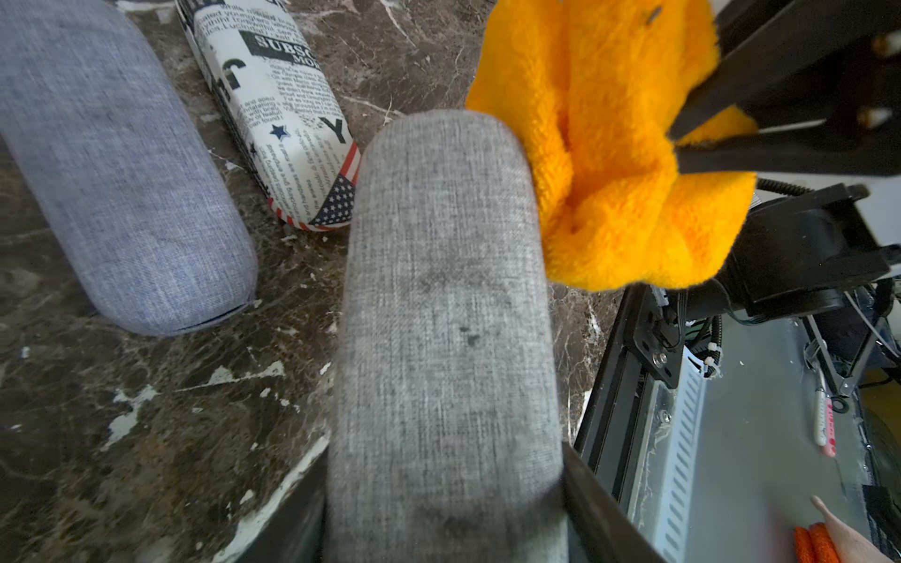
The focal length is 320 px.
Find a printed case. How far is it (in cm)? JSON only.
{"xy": [278, 111], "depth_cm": 16.6}
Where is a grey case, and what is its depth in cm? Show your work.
Pixel: (443, 302)
Edge pixels: (338, 335), (552, 335)
Apparent span = 552 - 338 = 214 px
Actual span ~ 5.7 cm
Depth = focal length * actual span / apparent span = 320 * 5.7 / 214 = 8.5 cm
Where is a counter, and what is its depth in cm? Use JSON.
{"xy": [147, 414], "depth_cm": 13.5}
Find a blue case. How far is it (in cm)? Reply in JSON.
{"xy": [111, 161], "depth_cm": 12.5}
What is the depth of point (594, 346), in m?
0.287
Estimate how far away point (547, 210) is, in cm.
10.4
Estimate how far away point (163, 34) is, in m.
0.187
